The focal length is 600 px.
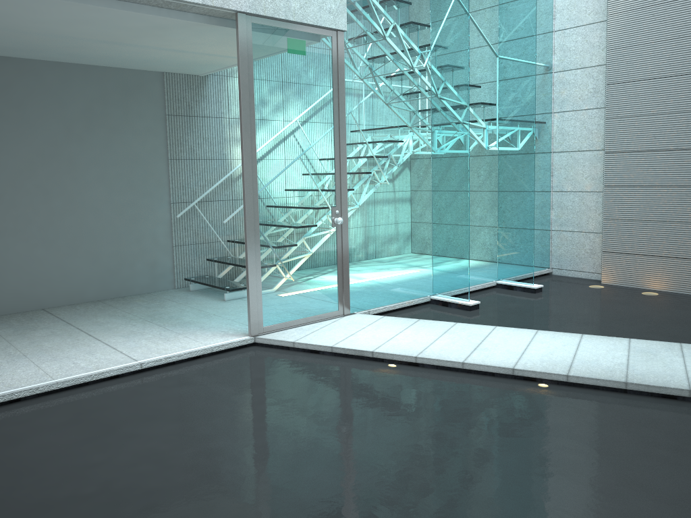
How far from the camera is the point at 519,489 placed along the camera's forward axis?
81.5 inches

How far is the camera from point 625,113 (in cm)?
541

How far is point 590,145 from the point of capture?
587 cm

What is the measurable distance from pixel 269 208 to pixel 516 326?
75.5 inches

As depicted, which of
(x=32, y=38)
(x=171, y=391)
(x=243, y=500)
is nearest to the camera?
(x=243, y=500)

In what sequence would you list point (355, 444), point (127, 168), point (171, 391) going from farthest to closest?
point (127, 168), point (171, 391), point (355, 444)

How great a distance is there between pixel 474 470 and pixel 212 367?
1.77m

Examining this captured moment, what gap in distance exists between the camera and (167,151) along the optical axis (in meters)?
5.51

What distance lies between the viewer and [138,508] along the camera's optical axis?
2.01 meters

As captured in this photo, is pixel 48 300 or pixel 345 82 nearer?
pixel 345 82

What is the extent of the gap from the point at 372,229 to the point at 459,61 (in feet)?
4.86

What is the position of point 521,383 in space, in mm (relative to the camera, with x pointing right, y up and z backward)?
(913, -752, -3096)

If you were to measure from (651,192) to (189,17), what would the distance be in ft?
13.5

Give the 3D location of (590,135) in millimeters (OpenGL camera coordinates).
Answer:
(2401, 1009, -5853)

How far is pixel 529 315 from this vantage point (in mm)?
4543

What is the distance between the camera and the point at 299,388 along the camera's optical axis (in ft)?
10.2

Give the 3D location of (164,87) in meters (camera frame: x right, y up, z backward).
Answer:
(-1.64, 1.37, -5.44)

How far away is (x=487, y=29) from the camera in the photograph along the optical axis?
5329mm

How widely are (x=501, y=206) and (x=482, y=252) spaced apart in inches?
18.9

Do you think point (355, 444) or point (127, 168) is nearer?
point (355, 444)

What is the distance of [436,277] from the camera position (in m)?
5.02

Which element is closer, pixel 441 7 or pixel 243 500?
pixel 243 500

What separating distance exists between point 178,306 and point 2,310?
135 centimetres
